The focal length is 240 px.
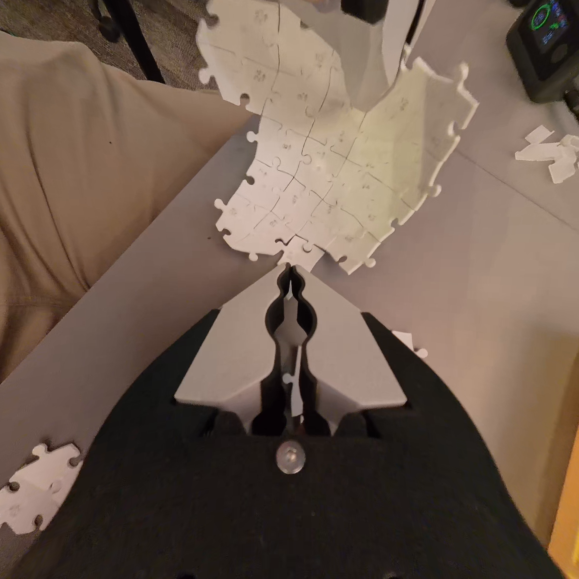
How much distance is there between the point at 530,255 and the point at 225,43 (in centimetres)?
22.7

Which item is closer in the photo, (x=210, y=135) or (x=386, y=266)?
(x=386, y=266)

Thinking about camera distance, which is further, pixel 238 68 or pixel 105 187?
pixel 105 187

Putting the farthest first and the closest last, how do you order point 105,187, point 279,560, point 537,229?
1. point 105,187
2. point 537,229
3. point 279,560

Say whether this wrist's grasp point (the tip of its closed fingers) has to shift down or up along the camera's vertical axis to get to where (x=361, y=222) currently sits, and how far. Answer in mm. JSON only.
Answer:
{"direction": "up", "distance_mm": 26}

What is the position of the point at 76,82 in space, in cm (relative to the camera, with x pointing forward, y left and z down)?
(19.3, 17.0, -16.5)

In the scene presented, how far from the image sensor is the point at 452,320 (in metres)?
0.161

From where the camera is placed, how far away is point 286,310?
15.8 centimetres

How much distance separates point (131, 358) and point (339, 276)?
0.460 ft

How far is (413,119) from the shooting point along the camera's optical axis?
0.379 feet

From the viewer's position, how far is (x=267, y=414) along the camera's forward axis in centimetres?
14.7

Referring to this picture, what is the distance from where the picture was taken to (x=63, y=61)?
0.624 feet

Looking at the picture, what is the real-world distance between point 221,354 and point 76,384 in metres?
0.131

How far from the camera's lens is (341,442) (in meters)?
0.052

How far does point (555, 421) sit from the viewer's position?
153mm

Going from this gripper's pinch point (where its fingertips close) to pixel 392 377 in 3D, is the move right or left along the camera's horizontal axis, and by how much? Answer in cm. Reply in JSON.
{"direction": "right", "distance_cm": 2.9}

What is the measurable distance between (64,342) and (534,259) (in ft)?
1.032

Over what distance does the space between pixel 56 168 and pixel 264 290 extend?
0.214 m

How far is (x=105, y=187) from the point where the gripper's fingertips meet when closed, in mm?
177

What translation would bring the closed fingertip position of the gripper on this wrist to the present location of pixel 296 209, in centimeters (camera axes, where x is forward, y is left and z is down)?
(1.2, -0.4, -3.9)

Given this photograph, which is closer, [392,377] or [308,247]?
[392,377]

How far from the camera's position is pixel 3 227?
183 mm

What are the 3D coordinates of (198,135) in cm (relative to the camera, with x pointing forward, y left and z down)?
(22.0, 8.2, -13.9)

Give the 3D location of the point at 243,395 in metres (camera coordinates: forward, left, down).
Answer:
(0.066, 0.012, 0.029)

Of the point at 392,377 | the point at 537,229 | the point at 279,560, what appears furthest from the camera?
the point at 537,229

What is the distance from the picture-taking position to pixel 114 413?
0.198 feet

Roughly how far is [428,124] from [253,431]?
18.5 cm
